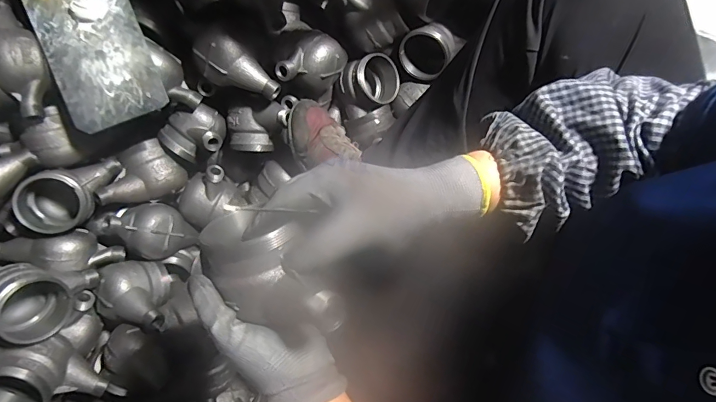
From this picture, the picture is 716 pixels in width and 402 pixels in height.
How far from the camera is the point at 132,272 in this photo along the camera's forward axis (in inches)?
22.92

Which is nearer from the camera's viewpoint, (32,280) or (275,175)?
(32,280)

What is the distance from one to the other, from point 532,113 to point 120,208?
569 mm

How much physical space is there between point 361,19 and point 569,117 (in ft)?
1.203

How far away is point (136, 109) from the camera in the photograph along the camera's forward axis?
518mm

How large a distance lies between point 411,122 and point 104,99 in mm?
377

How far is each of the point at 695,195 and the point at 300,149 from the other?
0.441 metres

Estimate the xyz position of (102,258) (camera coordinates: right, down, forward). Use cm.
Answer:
(-36.0, 8.1, 58.9)

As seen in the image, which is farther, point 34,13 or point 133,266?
point 133,266

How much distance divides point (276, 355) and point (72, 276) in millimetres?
399

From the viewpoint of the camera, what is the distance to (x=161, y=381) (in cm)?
55.5

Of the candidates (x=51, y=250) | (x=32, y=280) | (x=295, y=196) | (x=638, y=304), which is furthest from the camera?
(x=51, y=250)

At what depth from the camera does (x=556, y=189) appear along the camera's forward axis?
0.298 metres

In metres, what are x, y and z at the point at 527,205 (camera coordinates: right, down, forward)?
(0.122, 0.003, 0.302)

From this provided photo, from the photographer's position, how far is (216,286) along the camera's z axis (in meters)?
0.310

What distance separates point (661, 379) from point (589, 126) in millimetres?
181

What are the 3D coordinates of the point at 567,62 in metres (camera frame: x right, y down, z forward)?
(0.185, -0.122, 0.370)

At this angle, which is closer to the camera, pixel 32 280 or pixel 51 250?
pixel 32 280

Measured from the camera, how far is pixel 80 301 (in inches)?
21.87

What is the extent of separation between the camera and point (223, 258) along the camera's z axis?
0.976 ft

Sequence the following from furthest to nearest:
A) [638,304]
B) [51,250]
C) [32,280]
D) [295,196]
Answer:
[51,250]
[32,280]
[295,196]
[638,304]

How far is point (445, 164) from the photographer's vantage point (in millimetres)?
311

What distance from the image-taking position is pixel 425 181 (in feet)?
0.972
